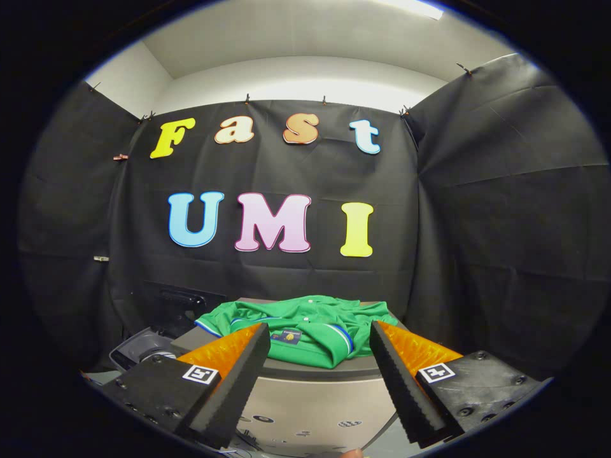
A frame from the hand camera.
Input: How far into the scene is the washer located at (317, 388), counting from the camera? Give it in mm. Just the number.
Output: 189
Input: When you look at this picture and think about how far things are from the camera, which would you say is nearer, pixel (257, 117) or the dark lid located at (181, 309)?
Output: dark lid located at (181, 309)
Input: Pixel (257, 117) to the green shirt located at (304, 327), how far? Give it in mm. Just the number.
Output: 1246
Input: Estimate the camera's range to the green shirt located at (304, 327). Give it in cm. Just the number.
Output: 28
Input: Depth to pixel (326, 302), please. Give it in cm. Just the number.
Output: 43
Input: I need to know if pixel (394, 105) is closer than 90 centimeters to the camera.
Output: No.
